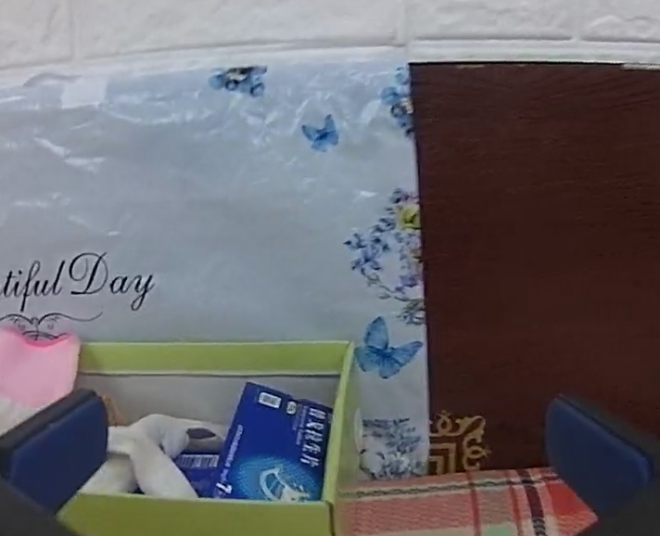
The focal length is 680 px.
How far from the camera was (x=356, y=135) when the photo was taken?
0.373m

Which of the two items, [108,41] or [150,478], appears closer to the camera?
[150,478]

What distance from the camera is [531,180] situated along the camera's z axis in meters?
0.374

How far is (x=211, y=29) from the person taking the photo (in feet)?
1.267

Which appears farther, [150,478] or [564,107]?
[564,107]

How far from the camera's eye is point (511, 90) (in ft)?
1.194

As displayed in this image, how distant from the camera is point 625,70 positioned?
35.7 centimetres

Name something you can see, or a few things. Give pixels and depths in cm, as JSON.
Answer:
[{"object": "green box", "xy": [211, 532], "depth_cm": 25.1}]

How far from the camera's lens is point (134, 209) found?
390 millimetres

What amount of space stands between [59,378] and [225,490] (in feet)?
0.509

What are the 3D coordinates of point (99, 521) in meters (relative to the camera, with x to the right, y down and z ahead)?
(-0.092, 0.103, 0.255)

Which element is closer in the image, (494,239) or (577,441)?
(577,441)

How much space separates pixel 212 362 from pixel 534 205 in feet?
0.679

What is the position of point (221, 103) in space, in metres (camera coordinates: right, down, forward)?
(-0.061, -0.091, 0.374)

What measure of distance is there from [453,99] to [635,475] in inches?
11.80

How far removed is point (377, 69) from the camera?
36.9cm

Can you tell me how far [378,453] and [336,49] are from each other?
0.245 meters

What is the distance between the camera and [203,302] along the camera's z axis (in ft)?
1.314
